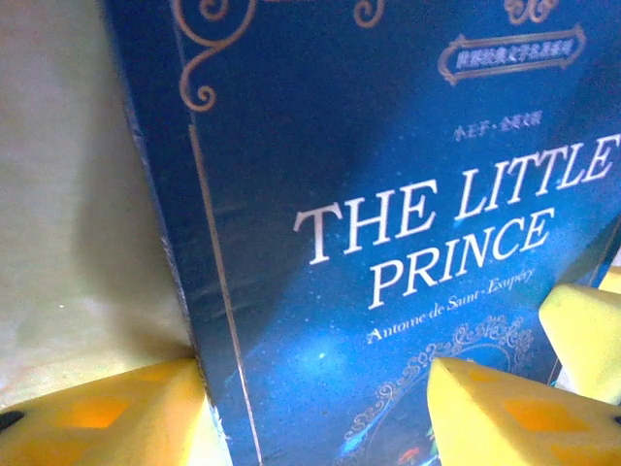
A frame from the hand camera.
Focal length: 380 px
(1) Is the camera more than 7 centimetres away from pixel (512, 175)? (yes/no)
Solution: yes
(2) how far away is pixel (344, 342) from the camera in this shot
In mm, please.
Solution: 95 millimetres
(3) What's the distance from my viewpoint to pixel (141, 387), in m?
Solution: 0.072 metres
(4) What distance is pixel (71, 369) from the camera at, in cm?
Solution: 7.6 centimetres
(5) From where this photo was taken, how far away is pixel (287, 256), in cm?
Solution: 7.5 centimetres
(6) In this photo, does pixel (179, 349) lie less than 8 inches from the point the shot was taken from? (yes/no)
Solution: yes
